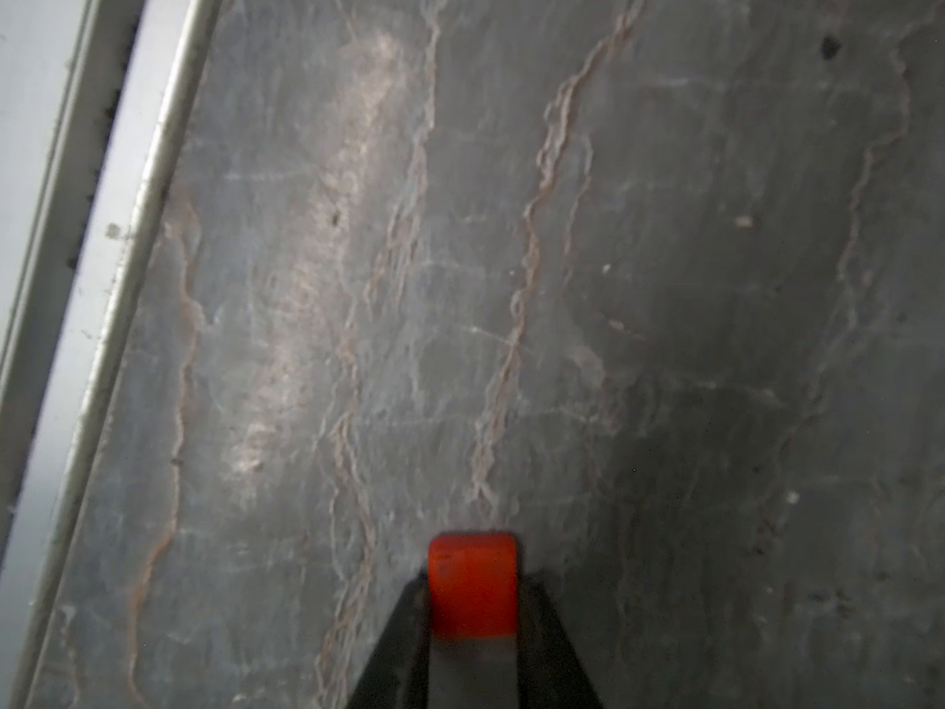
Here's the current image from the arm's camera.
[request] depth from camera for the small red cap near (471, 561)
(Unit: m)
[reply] 0.090 m
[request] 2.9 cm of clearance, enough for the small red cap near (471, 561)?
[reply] yes
